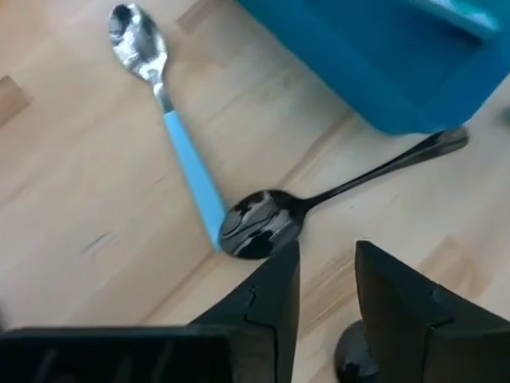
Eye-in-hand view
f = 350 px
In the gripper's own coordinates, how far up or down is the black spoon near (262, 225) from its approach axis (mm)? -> down by 26mm
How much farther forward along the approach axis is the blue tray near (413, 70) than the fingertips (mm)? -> 140mm
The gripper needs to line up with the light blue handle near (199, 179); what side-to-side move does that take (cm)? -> left by 6.9cm
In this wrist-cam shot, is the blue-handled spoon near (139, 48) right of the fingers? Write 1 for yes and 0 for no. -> 0
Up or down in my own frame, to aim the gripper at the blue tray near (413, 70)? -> up
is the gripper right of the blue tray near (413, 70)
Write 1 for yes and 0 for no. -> 0
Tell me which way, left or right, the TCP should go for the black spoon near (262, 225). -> left
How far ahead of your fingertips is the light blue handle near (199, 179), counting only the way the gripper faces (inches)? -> 3.9in
